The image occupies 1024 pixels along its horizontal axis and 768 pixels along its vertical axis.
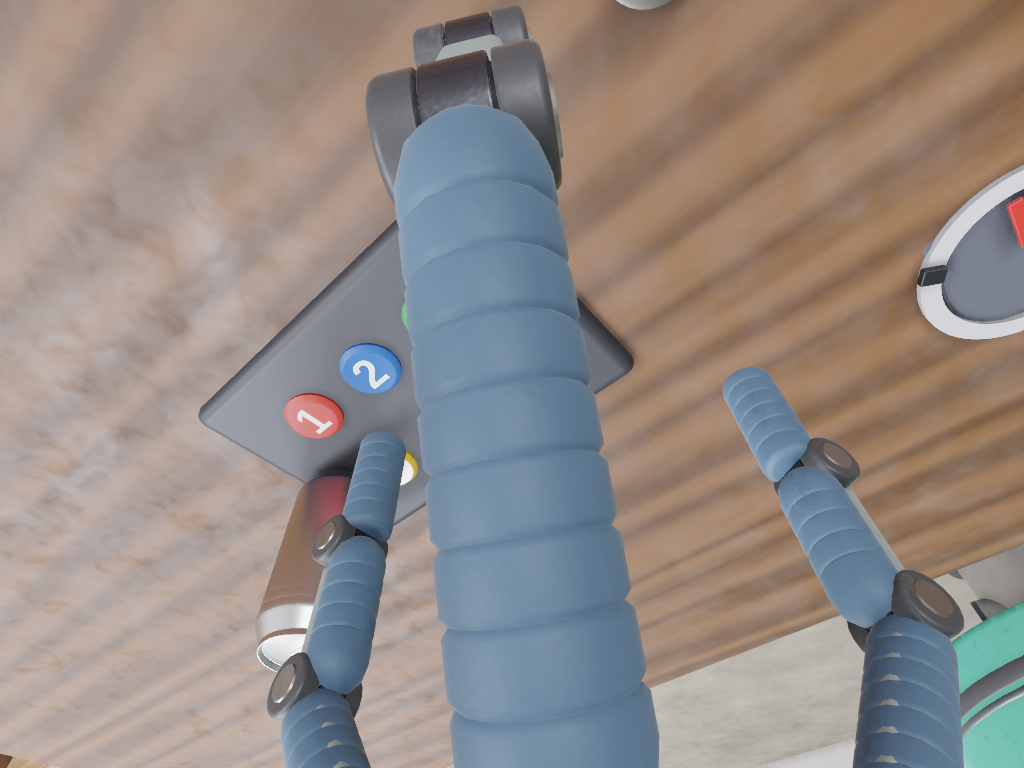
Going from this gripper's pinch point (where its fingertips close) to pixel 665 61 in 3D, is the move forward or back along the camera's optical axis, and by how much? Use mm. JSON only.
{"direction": "forward", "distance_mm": 105}

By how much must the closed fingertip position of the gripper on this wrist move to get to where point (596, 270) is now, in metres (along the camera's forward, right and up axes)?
(0.174, 0.042, 0.052)

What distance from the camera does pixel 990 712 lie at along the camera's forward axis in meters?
0.553

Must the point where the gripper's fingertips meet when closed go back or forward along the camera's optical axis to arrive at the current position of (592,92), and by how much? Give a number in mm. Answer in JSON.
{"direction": "forward", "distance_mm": 113}

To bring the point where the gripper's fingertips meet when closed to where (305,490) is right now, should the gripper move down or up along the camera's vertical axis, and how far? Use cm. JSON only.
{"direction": "down", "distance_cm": 9.4}

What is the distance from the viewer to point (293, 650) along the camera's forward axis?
35.2 centimetres

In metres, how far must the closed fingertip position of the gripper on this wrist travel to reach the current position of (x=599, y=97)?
0.174

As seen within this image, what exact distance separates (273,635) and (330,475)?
0.386ft

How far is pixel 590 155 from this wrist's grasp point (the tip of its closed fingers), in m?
0.171

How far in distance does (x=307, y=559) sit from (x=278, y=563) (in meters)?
0.024

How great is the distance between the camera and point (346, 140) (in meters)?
0.298

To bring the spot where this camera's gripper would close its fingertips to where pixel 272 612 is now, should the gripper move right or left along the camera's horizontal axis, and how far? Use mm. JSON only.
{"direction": "left", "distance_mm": 152}

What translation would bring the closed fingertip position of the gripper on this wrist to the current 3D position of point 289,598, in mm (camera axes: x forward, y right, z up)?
(172, -142, -146)

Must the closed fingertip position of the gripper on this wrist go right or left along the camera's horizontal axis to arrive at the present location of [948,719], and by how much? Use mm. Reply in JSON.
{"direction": "right", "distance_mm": 68}

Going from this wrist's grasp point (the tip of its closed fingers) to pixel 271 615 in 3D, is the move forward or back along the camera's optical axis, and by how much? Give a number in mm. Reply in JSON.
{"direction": "forward", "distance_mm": 169}

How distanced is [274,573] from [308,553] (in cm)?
2.6

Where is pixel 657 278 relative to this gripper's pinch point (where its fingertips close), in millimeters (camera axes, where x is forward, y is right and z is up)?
(179, 80, 48)

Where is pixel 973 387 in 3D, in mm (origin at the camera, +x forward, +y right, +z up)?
(419, 335, -3)

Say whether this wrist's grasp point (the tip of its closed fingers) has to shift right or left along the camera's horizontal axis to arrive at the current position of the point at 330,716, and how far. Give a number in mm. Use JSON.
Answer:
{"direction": "left", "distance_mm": 49}

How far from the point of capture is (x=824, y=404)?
424mm
